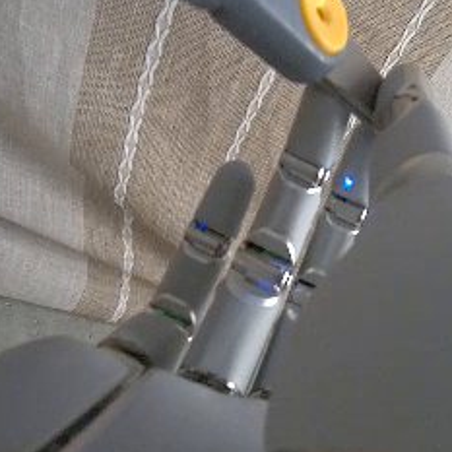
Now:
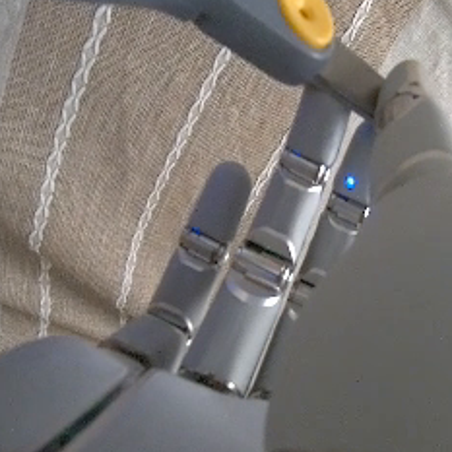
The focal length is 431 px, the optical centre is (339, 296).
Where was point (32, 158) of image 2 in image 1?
[116, 107]
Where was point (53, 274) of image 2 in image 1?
[135, 228]
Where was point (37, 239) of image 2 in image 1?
[121, 192]
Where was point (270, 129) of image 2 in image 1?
hidden
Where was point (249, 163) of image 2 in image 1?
hidden
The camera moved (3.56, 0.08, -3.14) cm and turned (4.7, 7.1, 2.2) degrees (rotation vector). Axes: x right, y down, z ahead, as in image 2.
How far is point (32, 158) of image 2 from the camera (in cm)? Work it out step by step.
In image 1: (116, 107)
Lens distortion: small, but non-square pixels can throw off triangulation
Depth: about 45.5 cm
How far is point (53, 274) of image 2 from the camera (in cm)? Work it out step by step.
In image 1: (135, 228)
Lens distortion: small, but non-square pixels can throw off triangulation
Depth: about 54.9 cm
